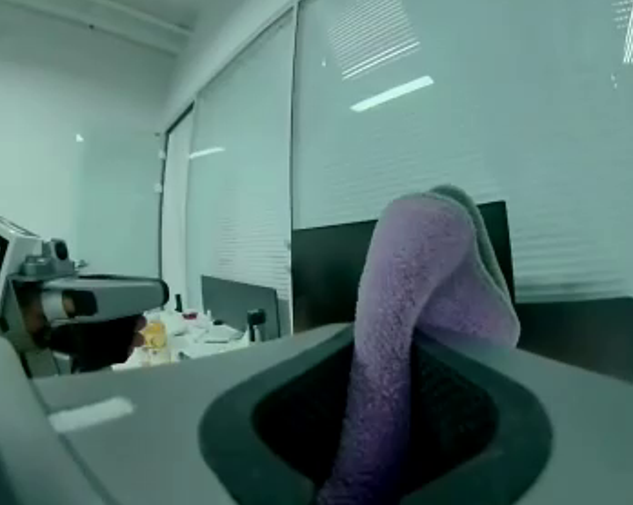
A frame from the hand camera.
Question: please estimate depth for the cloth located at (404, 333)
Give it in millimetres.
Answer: About 97mm from the camera.

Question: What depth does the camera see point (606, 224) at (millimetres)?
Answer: 382mm.

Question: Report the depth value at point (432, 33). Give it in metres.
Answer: Looks like 0.624m.

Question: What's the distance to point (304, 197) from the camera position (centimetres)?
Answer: Roughly 107.7cm.

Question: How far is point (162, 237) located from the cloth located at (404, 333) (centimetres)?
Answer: Just about 318.9cm.

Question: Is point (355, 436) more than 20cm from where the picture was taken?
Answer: no

